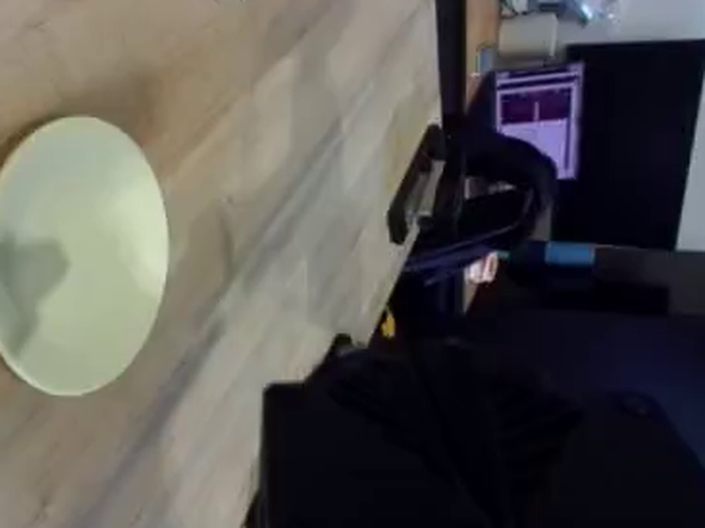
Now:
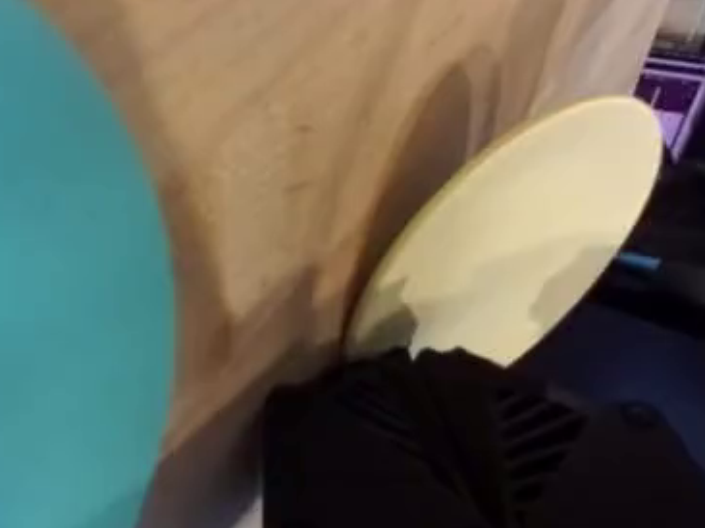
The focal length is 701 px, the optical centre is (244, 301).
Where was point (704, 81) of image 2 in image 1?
[573, 86]
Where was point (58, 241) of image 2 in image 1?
out of view
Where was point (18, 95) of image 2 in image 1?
out of view
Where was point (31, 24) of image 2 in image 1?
out of view
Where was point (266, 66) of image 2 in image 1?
out of view
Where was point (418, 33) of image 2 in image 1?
out of view
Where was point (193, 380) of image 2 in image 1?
out of view
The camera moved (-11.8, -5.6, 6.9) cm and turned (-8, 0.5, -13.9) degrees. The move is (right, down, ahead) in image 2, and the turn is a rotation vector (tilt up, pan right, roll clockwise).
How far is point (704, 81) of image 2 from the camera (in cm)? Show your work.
Match in image 1: (573, 86)
Lens distortion: small
Corrected for the turn = (573, 86) rotated by (8, -0.5, 13.9) degrees = (636, 66)
Disparity in x = 636 - 704 = -68 px
Pixels from centre = 636 - 244 = 392 px
Depth = (focal length · move right - pixels from centre · move ahead) / disparity = (701 · (-11.8) - 392 · 6.9) / (-68) = (-8271.8 - 2704.8) / (-68) = -10976.6 / (-68) = 161.4 cm
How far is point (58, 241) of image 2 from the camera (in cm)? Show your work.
Match in image 1: out of view, so can't triangulate
Depth ≈ 6.6 cm
